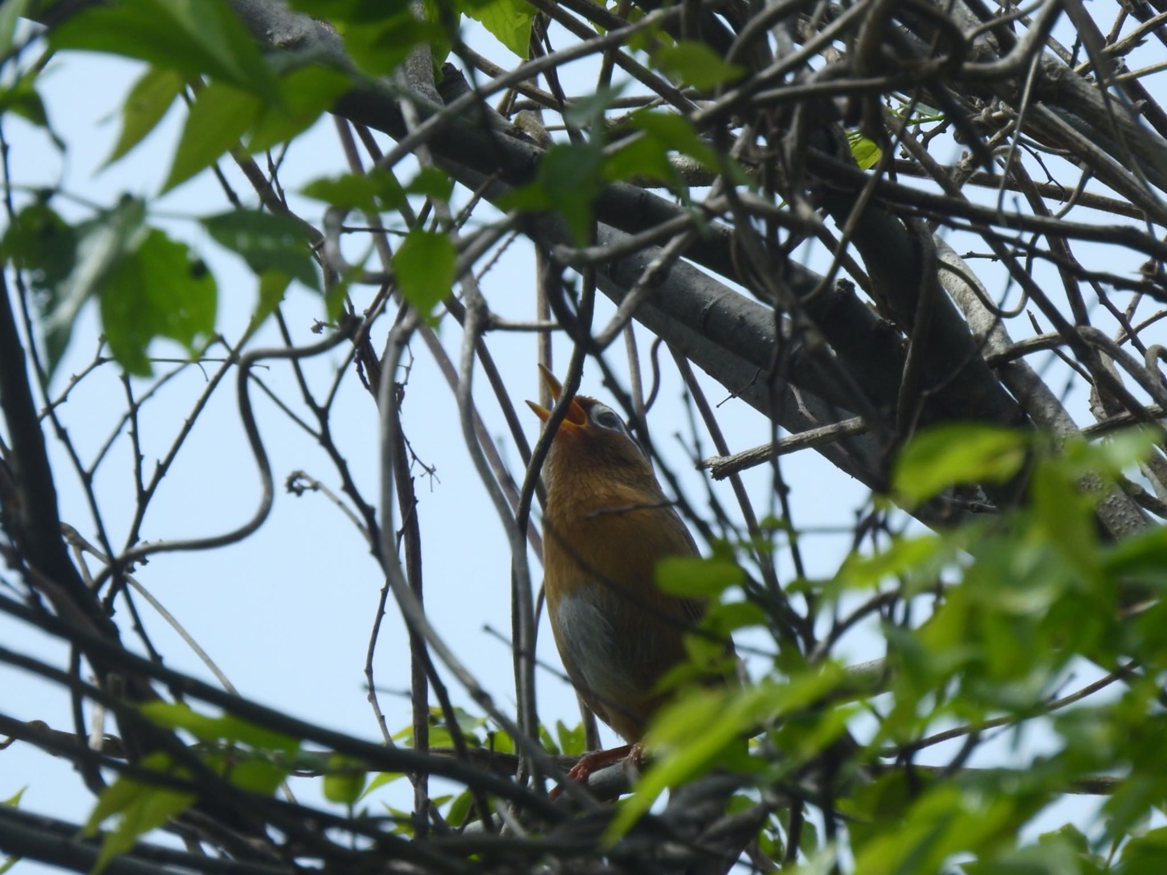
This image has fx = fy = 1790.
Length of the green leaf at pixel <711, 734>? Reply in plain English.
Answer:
It comes to about 2.8 inches.
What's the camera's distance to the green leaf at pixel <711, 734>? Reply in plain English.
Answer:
I'd estimate 16.9 inches.
